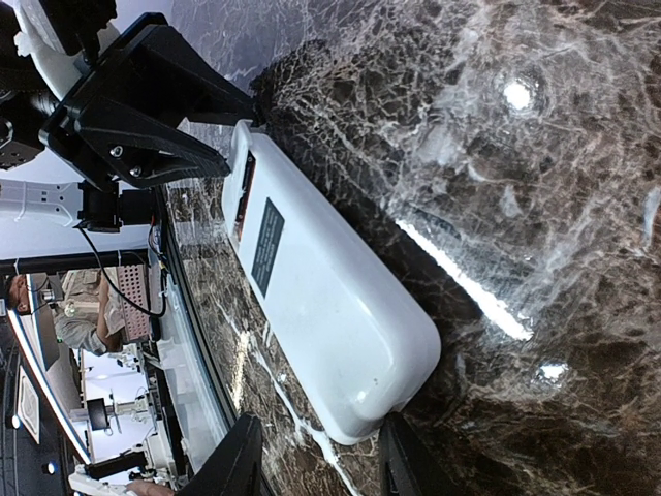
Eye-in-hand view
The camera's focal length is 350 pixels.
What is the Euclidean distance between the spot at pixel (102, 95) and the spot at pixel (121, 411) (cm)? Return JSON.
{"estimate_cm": 349.2}
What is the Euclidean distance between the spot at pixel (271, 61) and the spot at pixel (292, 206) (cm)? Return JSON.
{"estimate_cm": 9.5}
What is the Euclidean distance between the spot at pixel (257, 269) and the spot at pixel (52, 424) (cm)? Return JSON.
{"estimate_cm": 556.1}
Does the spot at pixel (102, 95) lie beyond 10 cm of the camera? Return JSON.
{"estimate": true}
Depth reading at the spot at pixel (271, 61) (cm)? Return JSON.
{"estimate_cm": 16.1}
